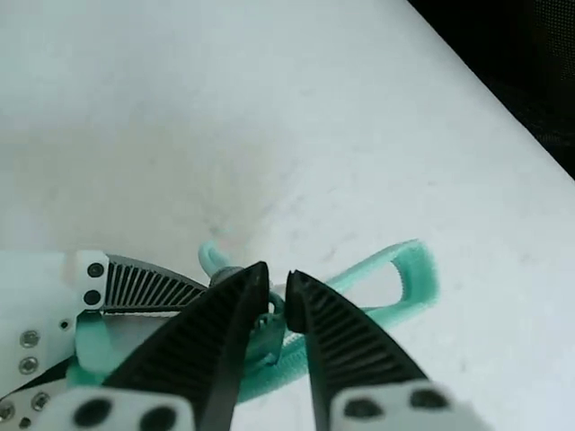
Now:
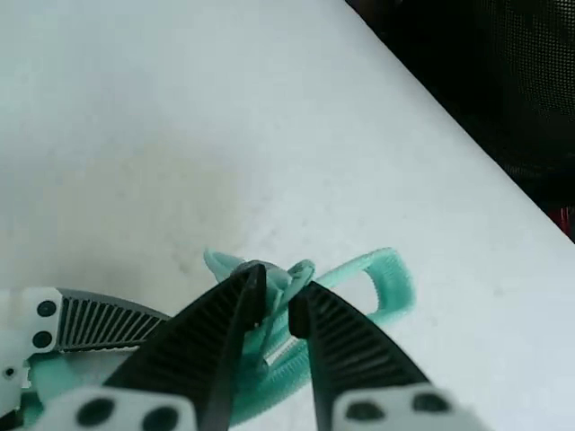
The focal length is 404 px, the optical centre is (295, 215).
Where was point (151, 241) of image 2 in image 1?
[186, 203]
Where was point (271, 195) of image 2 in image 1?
[299, 164]
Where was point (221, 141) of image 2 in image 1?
[252, 110]
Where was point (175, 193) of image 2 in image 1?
[208, 159]
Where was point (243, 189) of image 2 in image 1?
[272, 158]
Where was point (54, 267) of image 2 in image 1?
[98, 224]
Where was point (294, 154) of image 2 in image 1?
[321, 125]
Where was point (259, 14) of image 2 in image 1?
out of view
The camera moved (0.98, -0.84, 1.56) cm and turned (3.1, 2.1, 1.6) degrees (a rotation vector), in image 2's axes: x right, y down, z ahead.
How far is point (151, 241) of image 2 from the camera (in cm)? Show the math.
Match in image 1: (186, 203)
Lens distortion: small
With the camera's turn undone = (186, 203) rotated by (-3.1, -2.1, -1.6) degrees = (170, 228)
Disparity in x = 170 - 151 = 19 px
Pixels from centre = 170 - 295 = -125 px
Depth = (focal length × move right - pixels from centre × move ahead) / disparity = (404 × 0.98 - (-125) × 1.56) / 19 = (395.92 - (-195)) / 19 = 590.92 / 19 = 31.1 cm
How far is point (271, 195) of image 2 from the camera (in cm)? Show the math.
Match in image 1: (299, 164)
Lens distortion: small
With the camera's turn undone = (299, 164) rotated by (-3.1, -2.1, -1.6) degrees = (283, 186)
Disparity in x = 283 - 271 = 12 px
Pixels from centre = 283 - 295 = -12 px
Depth = (focal length × move right - pixels from centre × move ahead) / disparity = (404 × 0.98 - (-12) × 1.56) / 12 = (395.92 - (-18.72)) / 12 = 414.64 / 12 = 34.6 cm
